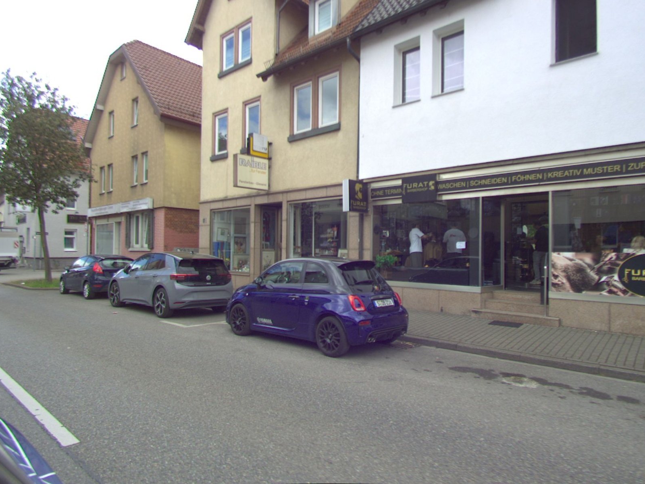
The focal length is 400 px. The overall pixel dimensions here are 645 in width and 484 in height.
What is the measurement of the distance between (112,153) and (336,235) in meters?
15.9

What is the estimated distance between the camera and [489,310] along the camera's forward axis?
27.8 feet

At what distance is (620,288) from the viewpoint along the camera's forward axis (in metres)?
6.97

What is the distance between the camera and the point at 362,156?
35.2 feet

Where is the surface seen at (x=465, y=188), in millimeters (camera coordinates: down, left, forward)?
(-1159, -3151, 8805)

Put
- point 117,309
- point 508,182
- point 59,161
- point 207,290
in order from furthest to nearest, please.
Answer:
point 59,161, point 117,309, point 207,290, point 508,182

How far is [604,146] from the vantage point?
711cm

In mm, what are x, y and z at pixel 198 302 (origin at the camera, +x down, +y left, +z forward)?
(1373, 2900, 9524)

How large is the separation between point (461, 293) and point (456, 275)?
0.42 meters

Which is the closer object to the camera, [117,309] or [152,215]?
[117,309]

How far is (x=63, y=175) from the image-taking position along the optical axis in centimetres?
1894

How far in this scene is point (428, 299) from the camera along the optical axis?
31.1 feet

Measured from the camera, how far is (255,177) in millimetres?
13023

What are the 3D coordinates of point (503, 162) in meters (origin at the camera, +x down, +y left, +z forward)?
(-1.61, -3.77, 8.28)

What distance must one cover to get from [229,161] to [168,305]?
24.1ft

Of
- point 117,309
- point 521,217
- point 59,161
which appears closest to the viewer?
point 117,309

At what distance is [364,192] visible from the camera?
10.6 metres

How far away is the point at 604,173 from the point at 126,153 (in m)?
21.2

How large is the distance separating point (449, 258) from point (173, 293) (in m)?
7.31

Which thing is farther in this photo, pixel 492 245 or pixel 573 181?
pixel 492 245

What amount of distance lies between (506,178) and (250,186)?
25.1 feet

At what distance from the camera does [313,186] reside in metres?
12.1

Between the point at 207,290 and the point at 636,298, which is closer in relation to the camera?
the point at 636,298
